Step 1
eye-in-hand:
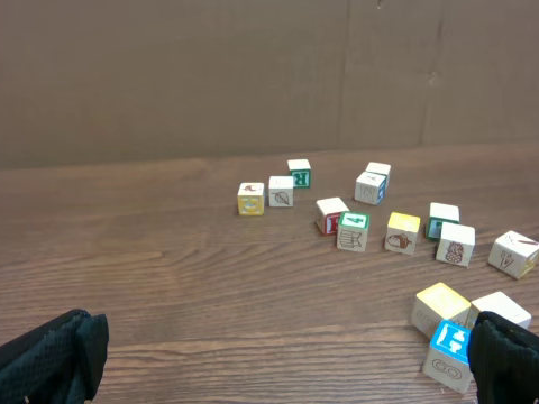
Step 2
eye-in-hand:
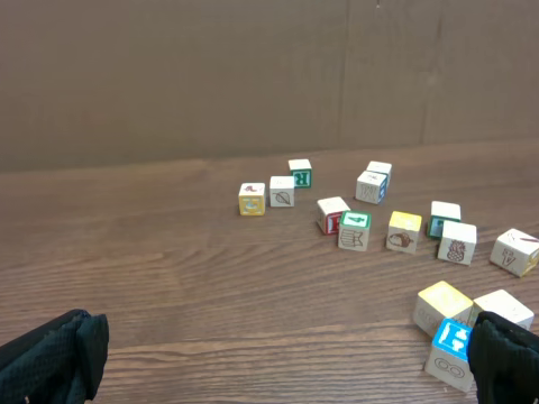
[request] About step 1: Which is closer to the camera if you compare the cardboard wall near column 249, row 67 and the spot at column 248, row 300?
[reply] The spot at column 248, row 300.
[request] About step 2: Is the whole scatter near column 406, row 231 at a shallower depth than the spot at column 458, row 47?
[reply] yep
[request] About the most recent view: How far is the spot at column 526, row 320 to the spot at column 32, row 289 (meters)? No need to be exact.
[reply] Straight line: 0.43 m.
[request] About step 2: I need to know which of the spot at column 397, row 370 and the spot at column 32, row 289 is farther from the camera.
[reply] The spot at column 32, row 289 is more distant.
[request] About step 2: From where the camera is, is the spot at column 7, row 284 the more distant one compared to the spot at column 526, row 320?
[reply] yep
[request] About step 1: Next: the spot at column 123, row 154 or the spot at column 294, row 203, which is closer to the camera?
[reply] The spot at column 294, row 203 is nearer the lens.
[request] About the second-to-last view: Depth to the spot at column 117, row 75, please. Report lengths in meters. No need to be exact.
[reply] 0.57 m from the camera.
